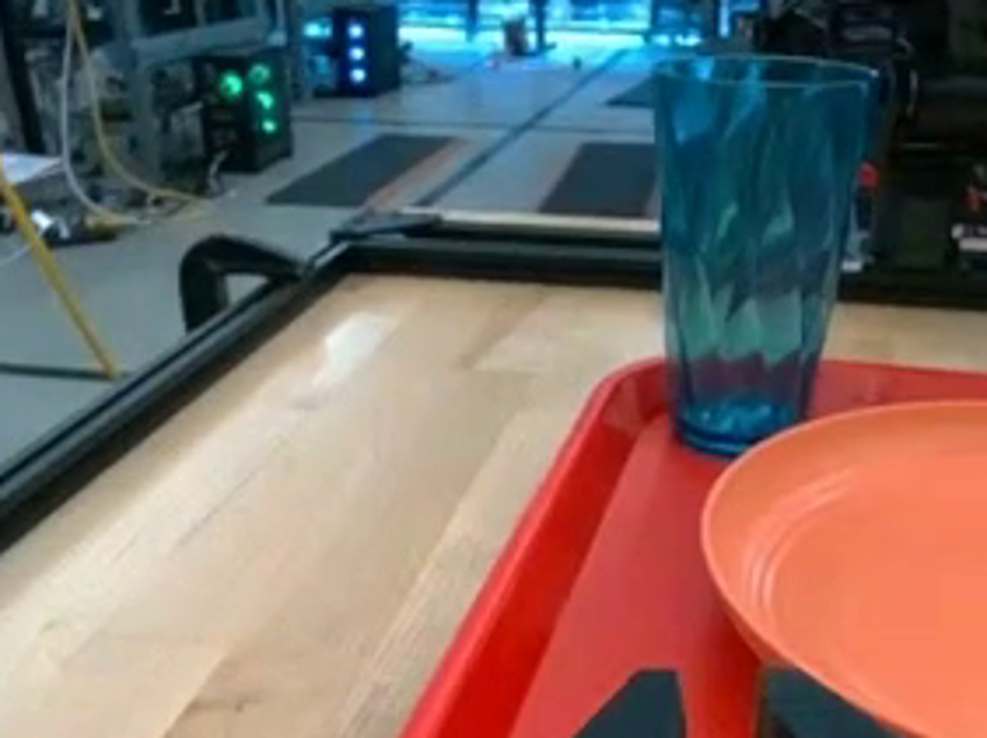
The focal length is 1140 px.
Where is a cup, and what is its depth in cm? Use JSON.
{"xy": [757, 113], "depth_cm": 42.3}
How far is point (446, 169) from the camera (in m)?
4.793
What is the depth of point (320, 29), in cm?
577.1
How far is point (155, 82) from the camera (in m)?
4.747
